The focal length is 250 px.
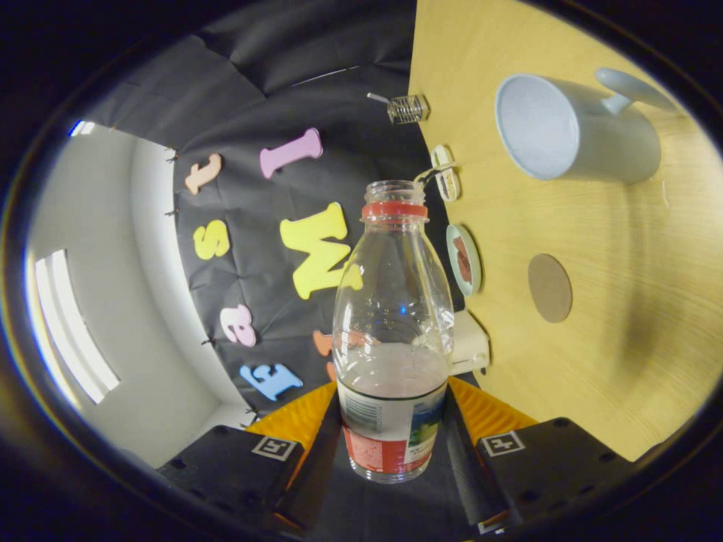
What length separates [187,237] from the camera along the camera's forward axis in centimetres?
115.6

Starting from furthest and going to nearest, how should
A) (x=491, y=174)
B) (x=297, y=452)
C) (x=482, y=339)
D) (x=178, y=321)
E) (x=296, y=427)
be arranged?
(x=178, y=321), (x=482, y=339), (x=491, y=174), (x=296, y=427), (x=297, y=452)

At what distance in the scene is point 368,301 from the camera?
0.100 meters

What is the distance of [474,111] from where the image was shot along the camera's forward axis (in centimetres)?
32.9

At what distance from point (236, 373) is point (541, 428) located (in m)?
1.604

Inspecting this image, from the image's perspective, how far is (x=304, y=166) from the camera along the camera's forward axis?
2.890 ft

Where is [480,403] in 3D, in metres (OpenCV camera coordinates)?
(0.055, 0.073, 0.092)

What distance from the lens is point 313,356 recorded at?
3.439 feet

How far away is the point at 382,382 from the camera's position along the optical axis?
9.4cm

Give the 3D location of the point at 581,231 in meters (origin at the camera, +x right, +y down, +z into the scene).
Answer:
(0.246, -0.056, 0.194)

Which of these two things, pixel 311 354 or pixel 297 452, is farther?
pixel 311 354

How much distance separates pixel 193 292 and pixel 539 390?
163.3cm

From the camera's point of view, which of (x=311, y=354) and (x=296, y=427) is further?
(x=311, y=354)

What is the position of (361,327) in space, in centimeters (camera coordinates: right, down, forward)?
(0.0, 2.6, 10.0)

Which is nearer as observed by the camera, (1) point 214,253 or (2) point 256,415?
(1) point 214,253

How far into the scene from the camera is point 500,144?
0.994 feet

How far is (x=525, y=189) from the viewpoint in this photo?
287 mm

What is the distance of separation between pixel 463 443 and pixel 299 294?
3.227ft

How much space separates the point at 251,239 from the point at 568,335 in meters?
1.134

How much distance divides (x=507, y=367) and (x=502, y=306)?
7.10 inches

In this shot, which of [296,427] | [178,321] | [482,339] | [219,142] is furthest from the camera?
[178,321]

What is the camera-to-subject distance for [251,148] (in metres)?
0.929

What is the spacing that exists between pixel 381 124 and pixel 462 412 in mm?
996
